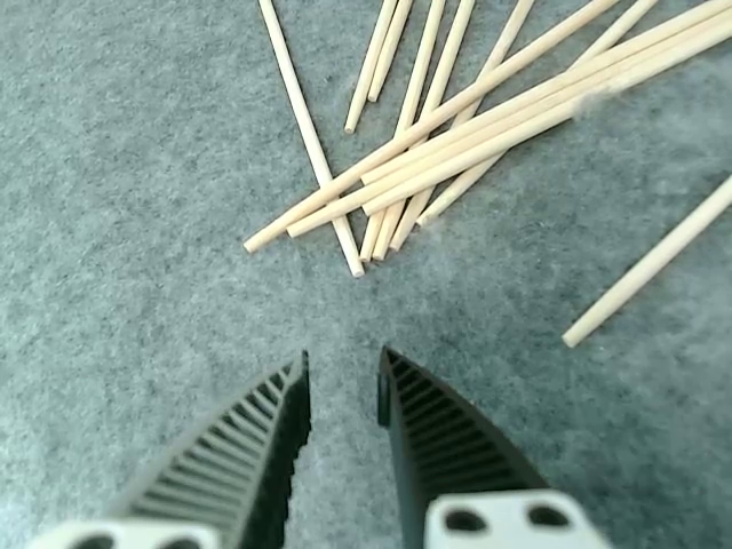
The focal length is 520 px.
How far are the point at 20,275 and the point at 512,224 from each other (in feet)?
0.592

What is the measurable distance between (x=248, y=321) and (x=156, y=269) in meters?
0.043

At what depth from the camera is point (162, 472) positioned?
0.088 meters

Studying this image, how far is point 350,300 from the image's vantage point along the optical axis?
0.154m

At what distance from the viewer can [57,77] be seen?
9.04 inches

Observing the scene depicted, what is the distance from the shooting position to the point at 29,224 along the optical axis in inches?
8.16

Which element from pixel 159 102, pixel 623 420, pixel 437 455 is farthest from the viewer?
pixel 159 102

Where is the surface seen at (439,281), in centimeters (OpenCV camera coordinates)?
(2.4, 0.4, 14.8)

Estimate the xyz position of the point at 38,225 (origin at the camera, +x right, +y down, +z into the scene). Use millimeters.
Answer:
(-125, -17, 205)

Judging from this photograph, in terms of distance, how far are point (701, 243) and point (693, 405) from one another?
0.042m

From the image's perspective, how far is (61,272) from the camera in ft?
0.632

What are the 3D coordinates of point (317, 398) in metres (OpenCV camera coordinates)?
(-0.011, 0.037, 0.147)

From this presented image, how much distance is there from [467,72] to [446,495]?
138 mm

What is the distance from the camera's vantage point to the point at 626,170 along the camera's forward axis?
149mm

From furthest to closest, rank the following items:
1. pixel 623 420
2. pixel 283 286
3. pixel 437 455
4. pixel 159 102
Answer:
pixel 159 102 > pixel 283 286 > pixel 623 420 > pixel 437 455

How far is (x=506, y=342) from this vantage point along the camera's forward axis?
137mm

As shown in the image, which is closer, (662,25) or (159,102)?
(662,25)

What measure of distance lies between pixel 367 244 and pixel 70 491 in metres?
0.119

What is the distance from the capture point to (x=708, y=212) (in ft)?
0.429

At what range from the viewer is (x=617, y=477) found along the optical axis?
0.401 feet

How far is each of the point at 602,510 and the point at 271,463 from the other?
0.263 feet

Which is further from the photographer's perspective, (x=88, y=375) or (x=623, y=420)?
(x=88, y=375)

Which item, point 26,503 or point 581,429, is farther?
point 26,503
